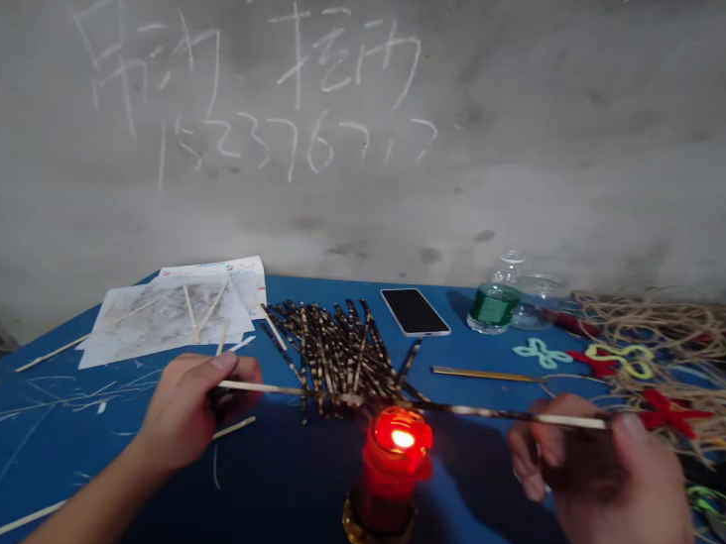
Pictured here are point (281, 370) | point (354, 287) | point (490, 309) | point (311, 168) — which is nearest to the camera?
point (281, 370)

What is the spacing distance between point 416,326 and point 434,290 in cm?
16.0

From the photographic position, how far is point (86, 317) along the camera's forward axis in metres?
0.486

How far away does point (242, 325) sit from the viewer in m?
0.498

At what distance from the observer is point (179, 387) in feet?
0.617

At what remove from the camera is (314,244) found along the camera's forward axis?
68.4cm

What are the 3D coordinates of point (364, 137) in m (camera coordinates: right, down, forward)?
(0.000, -0.321, 0.541)

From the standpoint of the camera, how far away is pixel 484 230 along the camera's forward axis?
2.111 ft

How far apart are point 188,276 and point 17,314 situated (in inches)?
29.41

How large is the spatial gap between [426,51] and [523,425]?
2.064ft

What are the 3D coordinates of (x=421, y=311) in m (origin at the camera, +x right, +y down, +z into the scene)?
(0.101, 0.091, 0.574)

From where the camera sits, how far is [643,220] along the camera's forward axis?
2.055 ft

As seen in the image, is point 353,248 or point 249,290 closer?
point 249,290

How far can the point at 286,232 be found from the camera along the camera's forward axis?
2.190ft

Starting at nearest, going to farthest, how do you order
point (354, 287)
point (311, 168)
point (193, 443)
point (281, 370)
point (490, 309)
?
1. point (193, 443)
2. point (281, 370)
3. point (490, 309)
4. point (311, 168)
5. point (354, 287)

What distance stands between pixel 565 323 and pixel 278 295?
507 mm

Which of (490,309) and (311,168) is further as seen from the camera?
(311,168)

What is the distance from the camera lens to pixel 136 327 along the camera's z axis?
1.537 ft

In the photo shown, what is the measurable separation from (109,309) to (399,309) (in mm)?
514

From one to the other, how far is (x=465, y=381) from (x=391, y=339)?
120 mm

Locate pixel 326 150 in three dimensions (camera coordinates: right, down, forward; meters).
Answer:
(-0.070, -0.301, 0.556)

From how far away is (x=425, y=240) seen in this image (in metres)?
0.666

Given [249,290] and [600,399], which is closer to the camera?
[600,399]
